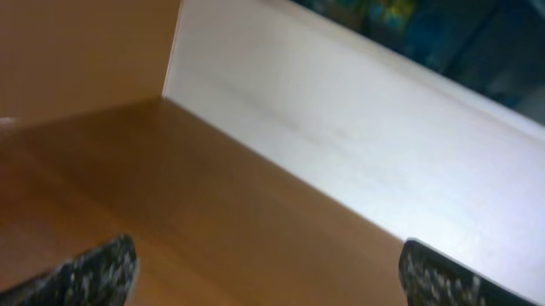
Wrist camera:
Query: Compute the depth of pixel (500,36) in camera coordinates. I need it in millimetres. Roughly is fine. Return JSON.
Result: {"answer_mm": 703}
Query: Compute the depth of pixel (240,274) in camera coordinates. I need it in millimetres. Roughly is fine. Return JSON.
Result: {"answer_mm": 436}
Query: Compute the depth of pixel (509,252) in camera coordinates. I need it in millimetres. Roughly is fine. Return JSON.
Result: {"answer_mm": 653}
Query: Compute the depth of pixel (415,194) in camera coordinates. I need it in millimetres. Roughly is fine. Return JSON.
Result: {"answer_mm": 687}
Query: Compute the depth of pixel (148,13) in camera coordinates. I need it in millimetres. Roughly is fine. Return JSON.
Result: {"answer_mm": 639}
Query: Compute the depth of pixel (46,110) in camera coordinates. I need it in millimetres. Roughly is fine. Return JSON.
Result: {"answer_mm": 538}
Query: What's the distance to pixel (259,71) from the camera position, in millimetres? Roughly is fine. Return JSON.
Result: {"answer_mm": 726}
